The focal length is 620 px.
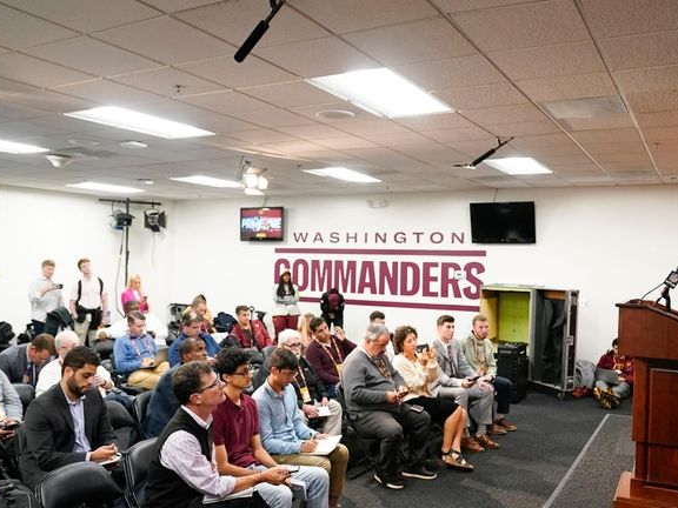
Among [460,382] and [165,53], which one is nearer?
[165,53]

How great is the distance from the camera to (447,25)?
297cm

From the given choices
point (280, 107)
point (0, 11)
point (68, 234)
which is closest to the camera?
point (0, 11)

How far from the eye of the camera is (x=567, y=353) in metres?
8.29

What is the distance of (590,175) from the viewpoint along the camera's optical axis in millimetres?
7972

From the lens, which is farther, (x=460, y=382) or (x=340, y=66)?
(x=460, y=382)

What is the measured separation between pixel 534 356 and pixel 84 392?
21.2 feet

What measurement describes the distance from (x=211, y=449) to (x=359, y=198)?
841 centimetres

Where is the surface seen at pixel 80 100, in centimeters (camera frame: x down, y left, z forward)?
(-113, 190, 465)

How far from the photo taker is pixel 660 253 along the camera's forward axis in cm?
866

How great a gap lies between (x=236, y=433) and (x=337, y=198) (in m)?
8.21

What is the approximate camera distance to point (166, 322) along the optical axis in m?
13.3

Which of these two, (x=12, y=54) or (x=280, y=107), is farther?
(x=280, y=107)

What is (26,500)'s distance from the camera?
281cm

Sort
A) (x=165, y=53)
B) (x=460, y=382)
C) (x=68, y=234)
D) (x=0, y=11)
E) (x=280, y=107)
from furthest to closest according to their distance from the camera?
(x=68, y=234)
(x=460, y=382)
(x=280, y=107)
(x=165, y=53)
(x=0, y=11)

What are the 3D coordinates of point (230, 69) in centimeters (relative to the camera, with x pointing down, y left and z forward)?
(-112, 66, 379)

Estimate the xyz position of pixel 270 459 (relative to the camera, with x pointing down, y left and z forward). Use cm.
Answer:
(118, 39, 359)

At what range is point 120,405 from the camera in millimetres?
4356

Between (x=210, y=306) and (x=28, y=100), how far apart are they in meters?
8.49

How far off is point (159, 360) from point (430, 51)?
4.67 m

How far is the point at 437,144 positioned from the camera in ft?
19.8

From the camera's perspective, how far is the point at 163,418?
4.00 metres

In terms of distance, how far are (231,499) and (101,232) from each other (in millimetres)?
10210
